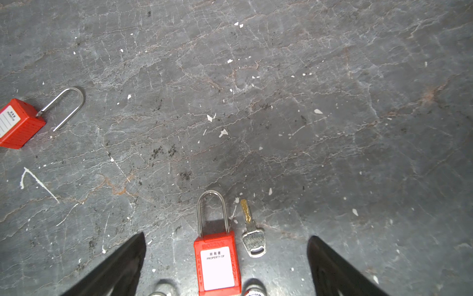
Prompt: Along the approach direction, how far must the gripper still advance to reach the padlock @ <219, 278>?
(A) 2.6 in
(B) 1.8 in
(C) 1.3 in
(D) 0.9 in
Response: D

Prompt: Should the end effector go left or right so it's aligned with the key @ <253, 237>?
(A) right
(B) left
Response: A

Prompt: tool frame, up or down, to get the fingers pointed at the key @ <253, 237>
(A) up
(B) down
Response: B

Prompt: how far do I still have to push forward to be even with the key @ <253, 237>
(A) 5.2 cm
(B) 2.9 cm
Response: A

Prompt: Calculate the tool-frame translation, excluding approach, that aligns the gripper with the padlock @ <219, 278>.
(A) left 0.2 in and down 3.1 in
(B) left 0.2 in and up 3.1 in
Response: A

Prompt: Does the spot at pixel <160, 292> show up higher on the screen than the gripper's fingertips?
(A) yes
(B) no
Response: B

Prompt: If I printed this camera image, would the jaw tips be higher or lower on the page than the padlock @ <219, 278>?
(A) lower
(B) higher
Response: B

